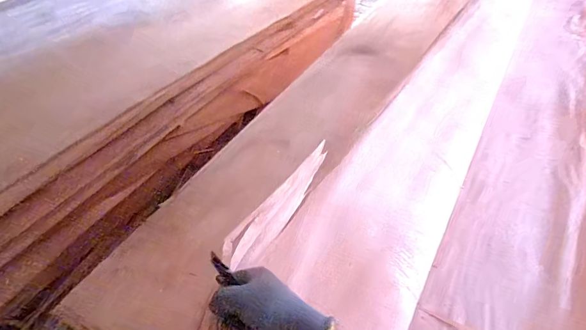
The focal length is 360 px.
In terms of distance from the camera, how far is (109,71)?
6.065ft

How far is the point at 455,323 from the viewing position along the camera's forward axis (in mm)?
508

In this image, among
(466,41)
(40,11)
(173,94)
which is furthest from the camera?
(40,11)

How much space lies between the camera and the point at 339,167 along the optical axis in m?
0.56

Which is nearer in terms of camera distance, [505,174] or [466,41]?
[505,174]

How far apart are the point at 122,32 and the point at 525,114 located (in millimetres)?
1836

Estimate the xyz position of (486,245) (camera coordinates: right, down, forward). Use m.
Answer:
(0.322, 0.135, 0.594)

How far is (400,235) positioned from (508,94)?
21.68 inches

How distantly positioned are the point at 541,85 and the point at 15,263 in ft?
5.12

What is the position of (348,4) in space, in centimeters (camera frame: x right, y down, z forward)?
(38.8, -111.2, 247.8)

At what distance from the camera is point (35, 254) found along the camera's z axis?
3.733ft

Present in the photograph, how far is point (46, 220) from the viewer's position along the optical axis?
116.0 centimetres

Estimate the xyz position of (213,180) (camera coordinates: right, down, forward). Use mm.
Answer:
(-153, 30, 686)

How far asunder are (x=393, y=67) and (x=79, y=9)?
5.765 ft

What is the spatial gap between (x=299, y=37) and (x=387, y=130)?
1743 mm

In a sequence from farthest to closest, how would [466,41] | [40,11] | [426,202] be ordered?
[40,11], [466,41], [426,202]

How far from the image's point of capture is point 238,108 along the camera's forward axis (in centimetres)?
168.9

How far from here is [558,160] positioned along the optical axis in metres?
0.73

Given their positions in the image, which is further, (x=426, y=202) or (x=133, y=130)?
(x=133, y=130)

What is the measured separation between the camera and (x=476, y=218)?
0.63 metres

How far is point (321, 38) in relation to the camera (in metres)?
2.28

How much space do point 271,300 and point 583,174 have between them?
69.7 centimetres

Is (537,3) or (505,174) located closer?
(505,174)
